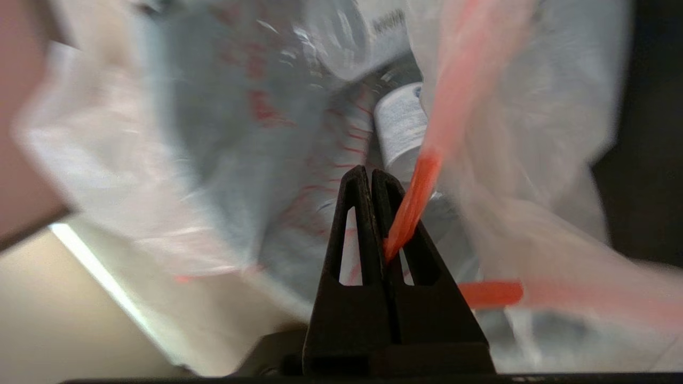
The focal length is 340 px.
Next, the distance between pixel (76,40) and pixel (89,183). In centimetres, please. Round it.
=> 30 cm
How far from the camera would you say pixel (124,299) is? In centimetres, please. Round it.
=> 95 cm
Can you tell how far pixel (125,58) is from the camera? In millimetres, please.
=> 545 mm
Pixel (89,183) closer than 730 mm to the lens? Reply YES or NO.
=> YES
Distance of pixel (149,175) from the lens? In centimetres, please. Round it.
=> 44 cm
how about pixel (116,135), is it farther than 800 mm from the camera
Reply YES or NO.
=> NO
